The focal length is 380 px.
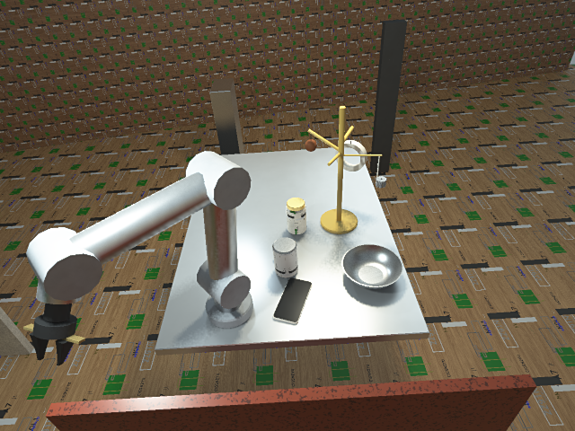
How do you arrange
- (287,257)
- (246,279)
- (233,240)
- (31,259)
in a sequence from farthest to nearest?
(287,257) > (246,279) > (233,240) > (31,259)

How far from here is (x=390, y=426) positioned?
2.112 ft

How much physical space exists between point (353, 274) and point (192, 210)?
570 millimetres

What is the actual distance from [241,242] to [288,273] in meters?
0.243

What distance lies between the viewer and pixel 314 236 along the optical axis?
132.3 centimetres

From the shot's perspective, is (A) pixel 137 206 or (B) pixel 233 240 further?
(B) pixel 233 240

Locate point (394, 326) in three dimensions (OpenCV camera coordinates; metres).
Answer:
(0.289, 0.299, 1.018)

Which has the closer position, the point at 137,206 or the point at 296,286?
the point at 137,206

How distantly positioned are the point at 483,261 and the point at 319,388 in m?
2.229

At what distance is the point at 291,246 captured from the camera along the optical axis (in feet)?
3.702

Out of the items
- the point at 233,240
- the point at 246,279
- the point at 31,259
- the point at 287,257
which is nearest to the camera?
the point at 31,259

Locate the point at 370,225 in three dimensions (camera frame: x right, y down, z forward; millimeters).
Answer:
(297, 37, 1351)

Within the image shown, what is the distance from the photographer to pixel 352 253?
1.197 m

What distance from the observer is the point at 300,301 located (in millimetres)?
1093

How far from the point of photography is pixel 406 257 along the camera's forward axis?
252.5 centimetres

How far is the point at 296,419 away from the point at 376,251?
26.87 inches

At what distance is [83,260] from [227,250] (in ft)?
1.051

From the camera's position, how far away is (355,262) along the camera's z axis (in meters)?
1.194

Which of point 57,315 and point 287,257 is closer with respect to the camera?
point 57,315

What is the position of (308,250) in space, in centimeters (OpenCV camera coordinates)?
(7.1, 11.6, 127.1)

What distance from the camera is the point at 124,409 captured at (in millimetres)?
583

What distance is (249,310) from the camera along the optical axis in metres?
1.052

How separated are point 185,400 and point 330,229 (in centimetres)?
83.6
